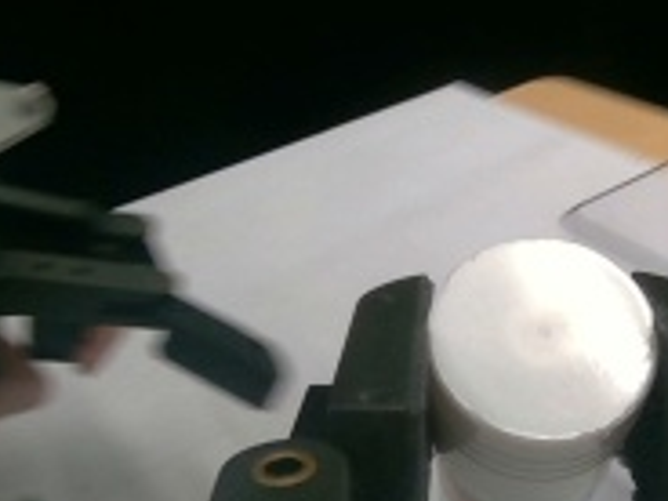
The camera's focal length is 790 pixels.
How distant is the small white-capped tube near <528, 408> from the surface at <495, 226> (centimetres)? 37.7
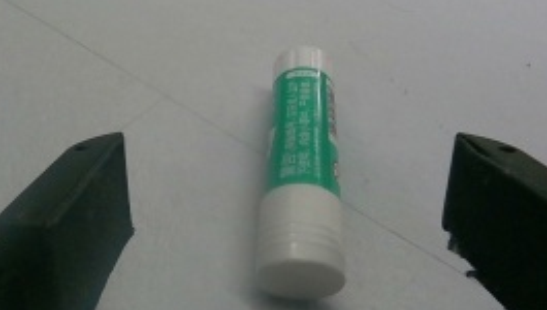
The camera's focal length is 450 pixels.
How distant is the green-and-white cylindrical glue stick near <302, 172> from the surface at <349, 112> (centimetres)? 6.5
